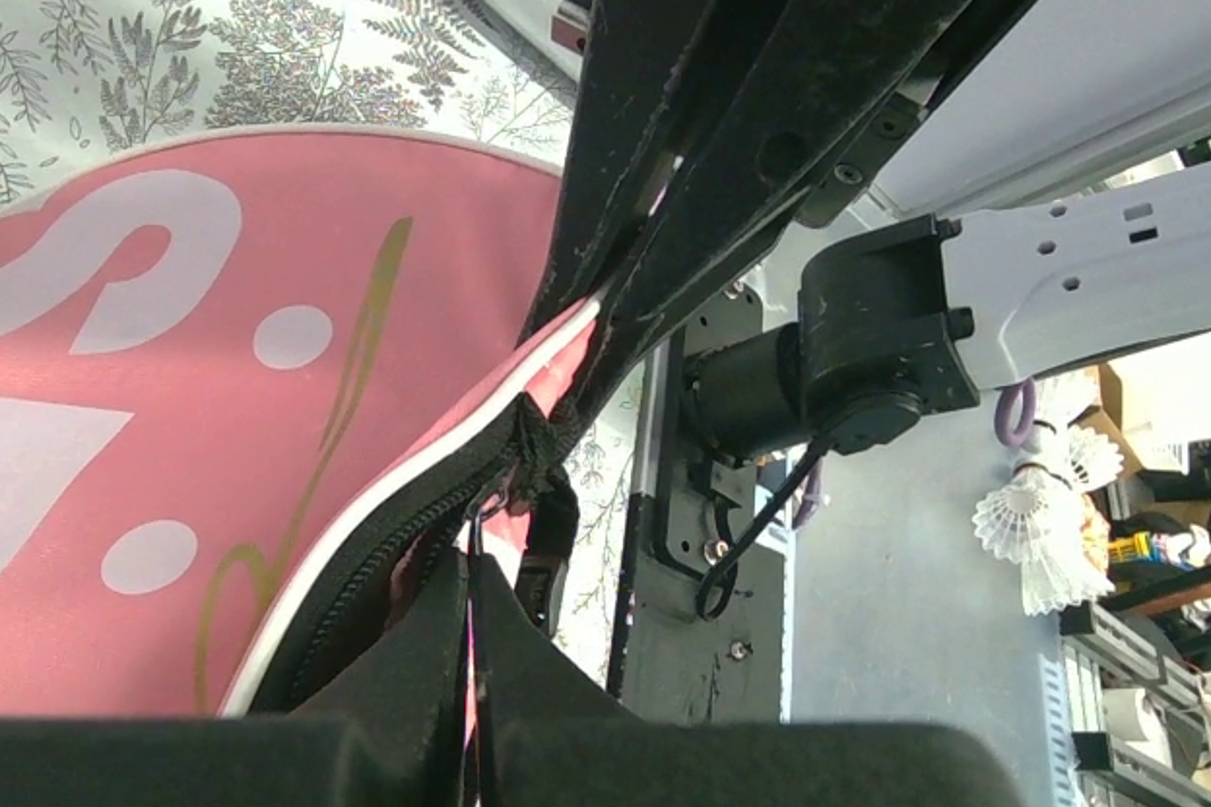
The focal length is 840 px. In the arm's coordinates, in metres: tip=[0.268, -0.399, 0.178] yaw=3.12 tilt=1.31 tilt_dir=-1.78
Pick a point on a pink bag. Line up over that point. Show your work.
Pink bag: pixel (111, 452)
Spot straight below the gripper: (176, 667)
Gap right in the picture ≈ -0.049 m
Gap up in the picture ≈ 0.034 m
Picture right, in the arm's axes = (cos(yaw), sin(yaw)) = (cos(3.12), sin(3.12)) = (-1.000, 0.022)
Picture up, in the arm's axes = (-sin(yaw), cos(yaw)) = (-0.022, -1.000)
Move = gap right × picture right + gap up × picture up = -0.049 × (-1.000, 0.022) + 0.034 × (-0.022, -1.000) = (0.048, -0.035) m
New position = tip + move = (0.268, -0.399) + (0.048, -0.035) = (0.316, -0.434) m
Length of the move = √(0.048² + (-0.035)²) = 0.059 m
Lined up before moving (within 0.02 m)? 0.059 ≥ 0.02, so no
